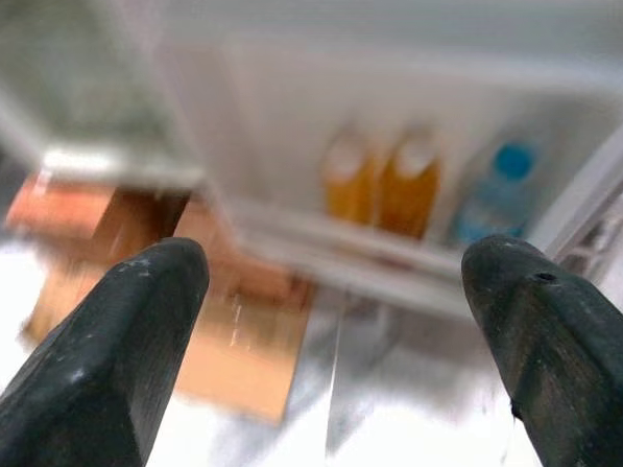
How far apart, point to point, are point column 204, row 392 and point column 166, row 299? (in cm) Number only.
77.5
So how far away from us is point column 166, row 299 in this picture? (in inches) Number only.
2.9
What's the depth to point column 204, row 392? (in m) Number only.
0.776
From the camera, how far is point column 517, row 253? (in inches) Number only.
3.4
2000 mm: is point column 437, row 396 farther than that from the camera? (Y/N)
N
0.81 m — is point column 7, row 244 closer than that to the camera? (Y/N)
N
